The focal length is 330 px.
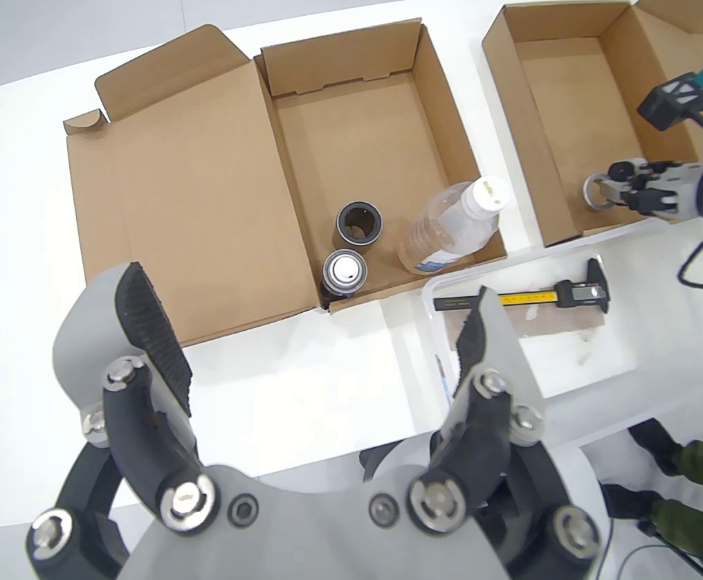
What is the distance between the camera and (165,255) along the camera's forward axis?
36.7 centimetres

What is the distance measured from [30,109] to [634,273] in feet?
2.874

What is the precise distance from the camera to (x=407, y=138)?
44.9 cm

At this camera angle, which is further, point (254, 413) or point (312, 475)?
point (312, 475)

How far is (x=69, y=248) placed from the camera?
38.8cm

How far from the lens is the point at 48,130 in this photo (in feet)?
1.300

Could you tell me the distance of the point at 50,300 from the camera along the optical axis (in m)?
0.380

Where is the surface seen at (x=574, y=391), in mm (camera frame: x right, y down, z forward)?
(287, 130, 441)

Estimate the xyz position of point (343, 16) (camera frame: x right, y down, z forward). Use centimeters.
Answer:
(-1.0, -40.4, 46.2)

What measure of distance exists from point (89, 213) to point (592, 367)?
677 mm

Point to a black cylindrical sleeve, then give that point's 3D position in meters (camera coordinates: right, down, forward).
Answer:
[359, 223], at (0.009, -0.077, 0.385)

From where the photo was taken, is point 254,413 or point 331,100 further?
point 331,100

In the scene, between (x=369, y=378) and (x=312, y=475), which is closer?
(x=369, y=378)

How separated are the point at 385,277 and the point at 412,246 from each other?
69 millimetres

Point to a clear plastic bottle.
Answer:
(452, 230)

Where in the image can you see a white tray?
(598, 358)

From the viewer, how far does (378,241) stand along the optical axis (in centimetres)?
43.1

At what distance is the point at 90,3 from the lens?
122.8 centimetres

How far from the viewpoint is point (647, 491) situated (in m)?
1.158

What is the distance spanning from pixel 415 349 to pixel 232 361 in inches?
8.97

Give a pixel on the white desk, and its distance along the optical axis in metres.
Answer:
[10,255], 0.378 metres

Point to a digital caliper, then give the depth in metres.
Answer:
(528,297), 0.436 metres
